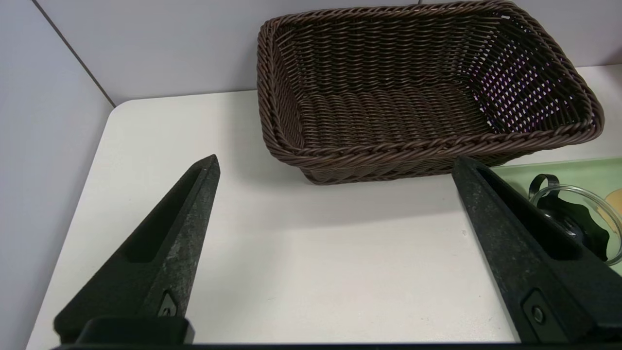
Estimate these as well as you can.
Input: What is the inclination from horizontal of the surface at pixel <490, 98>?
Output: ~73°
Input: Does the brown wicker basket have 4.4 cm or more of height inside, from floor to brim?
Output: yes
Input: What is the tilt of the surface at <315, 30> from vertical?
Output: ~8°
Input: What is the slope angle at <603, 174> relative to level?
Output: ~4°
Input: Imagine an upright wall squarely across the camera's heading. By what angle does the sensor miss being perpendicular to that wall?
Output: ~32°
